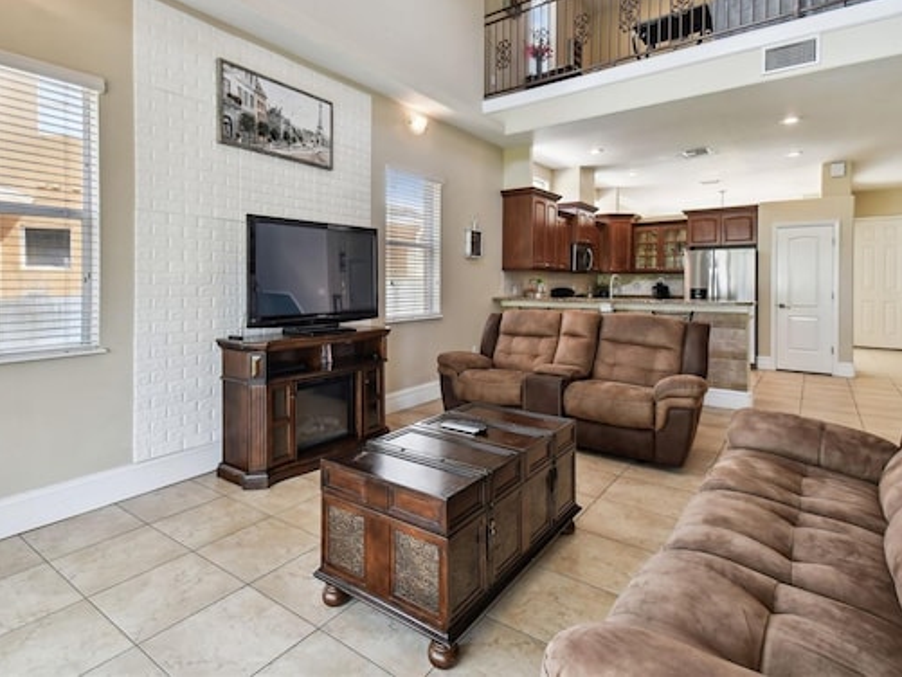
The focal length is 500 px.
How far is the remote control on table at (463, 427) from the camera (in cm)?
250.6
